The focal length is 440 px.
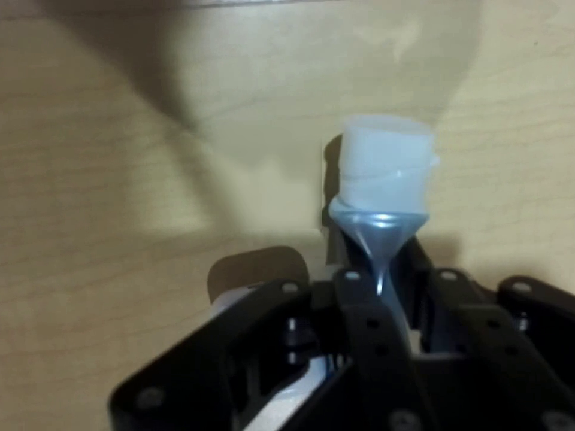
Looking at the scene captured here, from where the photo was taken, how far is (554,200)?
195mm

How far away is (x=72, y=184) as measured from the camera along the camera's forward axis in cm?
16.8

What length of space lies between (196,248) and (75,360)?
72mm

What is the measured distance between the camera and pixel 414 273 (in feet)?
0.460

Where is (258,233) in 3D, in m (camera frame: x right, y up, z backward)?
(-0.012, -0.008, -0.182)

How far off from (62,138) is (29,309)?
7.2 centimetres

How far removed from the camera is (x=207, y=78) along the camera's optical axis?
0.164 metres

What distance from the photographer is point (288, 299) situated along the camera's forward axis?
11.5 centimetres

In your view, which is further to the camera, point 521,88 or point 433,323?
point 521,88

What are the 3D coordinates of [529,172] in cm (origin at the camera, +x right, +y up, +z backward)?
(10.6, 1.9, -19.0)

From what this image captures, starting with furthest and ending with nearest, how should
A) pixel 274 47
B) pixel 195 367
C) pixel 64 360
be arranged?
pixel 64 360, pixel 274 47, pixel 195 367

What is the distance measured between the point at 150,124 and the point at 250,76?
42 mm

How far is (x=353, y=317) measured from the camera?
0.326ft

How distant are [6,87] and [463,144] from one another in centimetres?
17.5

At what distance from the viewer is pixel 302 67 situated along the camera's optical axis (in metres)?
0.167

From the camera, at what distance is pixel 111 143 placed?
0.166 meters

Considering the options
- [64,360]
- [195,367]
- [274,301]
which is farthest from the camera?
[64,360]

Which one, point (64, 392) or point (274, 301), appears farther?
point (64, 392)

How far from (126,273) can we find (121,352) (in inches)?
1.43

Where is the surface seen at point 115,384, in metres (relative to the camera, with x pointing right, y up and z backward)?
(-0.075, -0.073, -0.192)

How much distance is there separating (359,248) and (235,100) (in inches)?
2.85

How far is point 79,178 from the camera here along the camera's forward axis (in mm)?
168
